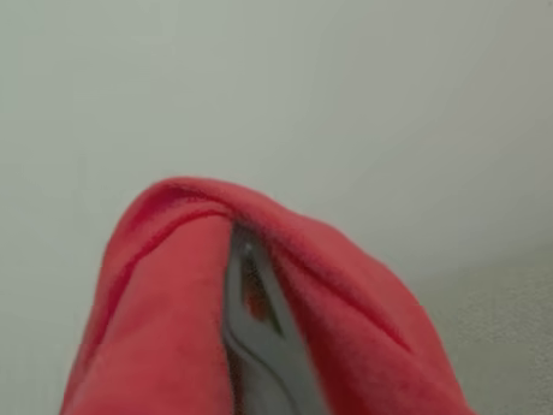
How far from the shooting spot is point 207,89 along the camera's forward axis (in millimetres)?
697

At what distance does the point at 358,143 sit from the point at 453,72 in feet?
0.481

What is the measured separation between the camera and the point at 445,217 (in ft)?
2.656

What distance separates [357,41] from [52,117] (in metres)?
0.373

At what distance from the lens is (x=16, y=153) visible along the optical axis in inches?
26.25

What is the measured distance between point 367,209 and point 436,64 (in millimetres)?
200

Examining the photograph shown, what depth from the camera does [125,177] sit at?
0.702 m

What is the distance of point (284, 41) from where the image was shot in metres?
0.701

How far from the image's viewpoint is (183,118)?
0.699 metres

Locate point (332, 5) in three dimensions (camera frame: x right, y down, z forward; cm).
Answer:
(6.4, -23.8, 70.2)

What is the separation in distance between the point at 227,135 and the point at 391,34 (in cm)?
23.2

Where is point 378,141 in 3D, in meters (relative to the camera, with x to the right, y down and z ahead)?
(0.126, -0.083, 0.760)

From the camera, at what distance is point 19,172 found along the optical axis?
0.674m

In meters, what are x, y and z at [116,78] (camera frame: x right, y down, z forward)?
(-0.187, -0.149, 0.670)

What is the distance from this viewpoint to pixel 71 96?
664mm

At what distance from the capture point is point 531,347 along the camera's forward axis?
41.4cm
